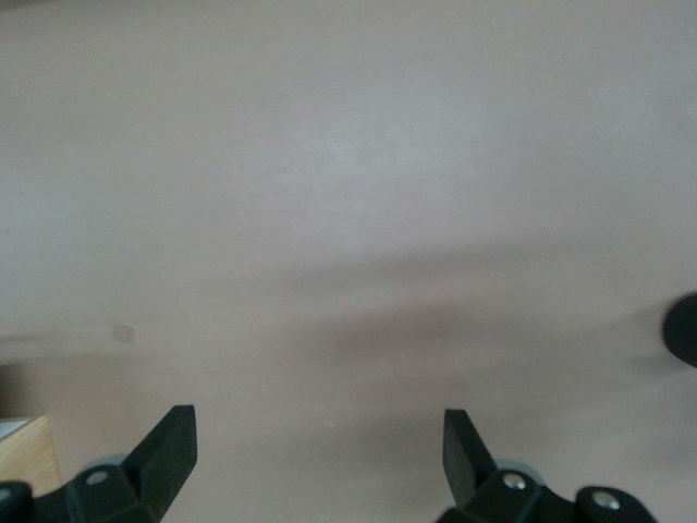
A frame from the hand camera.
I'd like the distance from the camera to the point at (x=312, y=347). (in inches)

around 21.6 inches

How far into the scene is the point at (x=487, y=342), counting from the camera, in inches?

around 21.1 inches

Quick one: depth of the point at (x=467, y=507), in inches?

around 3.8 inches

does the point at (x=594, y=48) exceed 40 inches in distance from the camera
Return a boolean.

false

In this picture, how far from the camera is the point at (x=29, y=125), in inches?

around 20.7 inches

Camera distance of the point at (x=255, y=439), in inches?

around 22.5 inches

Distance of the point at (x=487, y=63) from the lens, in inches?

around 19.2 inches

